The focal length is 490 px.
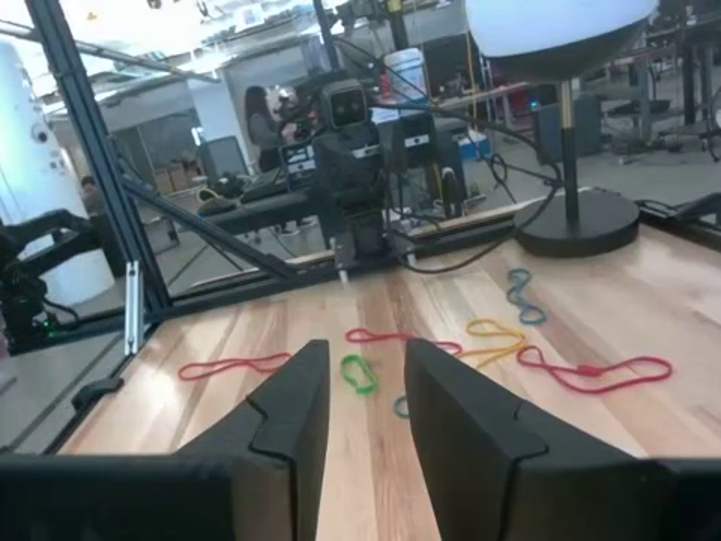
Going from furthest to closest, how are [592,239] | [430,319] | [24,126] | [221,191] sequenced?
[24,126], [221,191], [592,239], [430,319]

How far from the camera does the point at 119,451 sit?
1.461 feet

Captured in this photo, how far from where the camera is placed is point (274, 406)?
72mm

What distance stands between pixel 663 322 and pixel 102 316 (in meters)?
0.79

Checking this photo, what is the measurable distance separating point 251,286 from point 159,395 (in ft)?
0.91

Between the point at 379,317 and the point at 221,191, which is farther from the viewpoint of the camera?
the point at 221,191

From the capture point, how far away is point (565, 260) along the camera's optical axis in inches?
24.86

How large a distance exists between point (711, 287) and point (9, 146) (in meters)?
4.24

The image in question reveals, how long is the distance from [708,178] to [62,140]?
455.8cm

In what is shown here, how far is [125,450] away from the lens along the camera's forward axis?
0.45 metres

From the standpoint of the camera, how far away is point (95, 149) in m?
0.68

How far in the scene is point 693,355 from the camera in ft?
1.31

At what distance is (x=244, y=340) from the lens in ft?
2.06

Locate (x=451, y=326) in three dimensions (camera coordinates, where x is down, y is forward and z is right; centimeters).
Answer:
(6.1, 53.6, 9.7)

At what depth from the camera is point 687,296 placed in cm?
48.4

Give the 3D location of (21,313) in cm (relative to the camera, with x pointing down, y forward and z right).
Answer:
(7.2, 77.0, -56.8)

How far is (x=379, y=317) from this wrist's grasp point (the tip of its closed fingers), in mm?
491

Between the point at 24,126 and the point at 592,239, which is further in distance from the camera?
the point at 24,126

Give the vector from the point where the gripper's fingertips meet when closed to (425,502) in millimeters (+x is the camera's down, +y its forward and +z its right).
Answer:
(130, 207, 40)

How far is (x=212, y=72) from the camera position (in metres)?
4.33

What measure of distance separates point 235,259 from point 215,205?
1.931ft

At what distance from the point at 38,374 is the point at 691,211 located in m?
0.90

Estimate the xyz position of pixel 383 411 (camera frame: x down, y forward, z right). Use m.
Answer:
(0.120, 0.419, 0.019)

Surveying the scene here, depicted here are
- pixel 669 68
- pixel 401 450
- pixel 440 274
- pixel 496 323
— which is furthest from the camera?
pixel 669 68

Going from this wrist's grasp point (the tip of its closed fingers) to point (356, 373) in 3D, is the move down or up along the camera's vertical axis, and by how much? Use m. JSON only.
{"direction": "down", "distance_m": 0.083}

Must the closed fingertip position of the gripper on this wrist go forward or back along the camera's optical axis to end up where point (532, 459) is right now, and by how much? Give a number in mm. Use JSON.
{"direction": "back", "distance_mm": 50}

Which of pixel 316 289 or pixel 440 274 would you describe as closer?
pixel 440 274
